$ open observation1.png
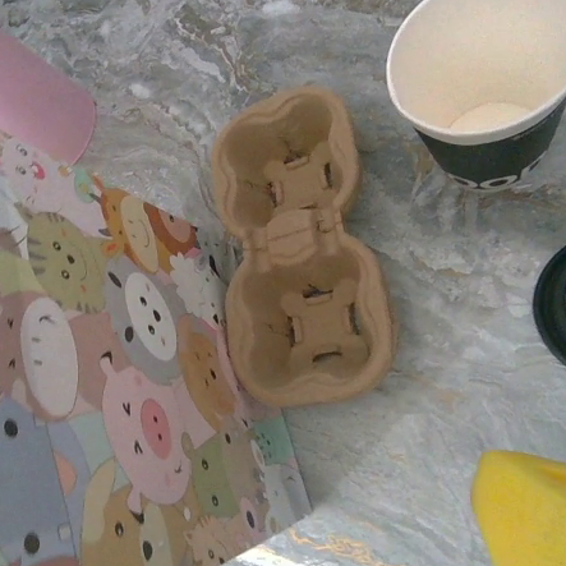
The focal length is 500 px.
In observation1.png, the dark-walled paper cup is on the right.
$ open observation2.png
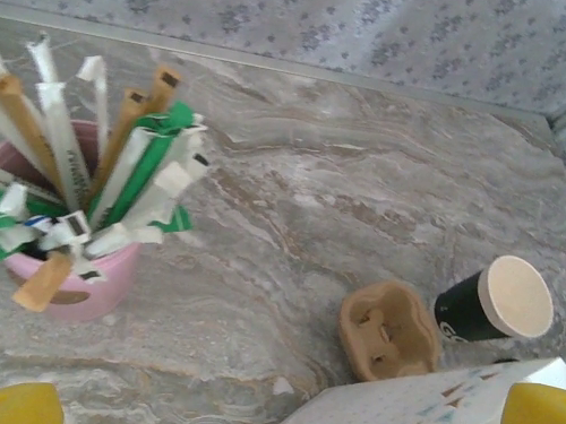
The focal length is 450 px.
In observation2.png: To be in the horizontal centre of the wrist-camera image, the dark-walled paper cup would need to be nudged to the left.
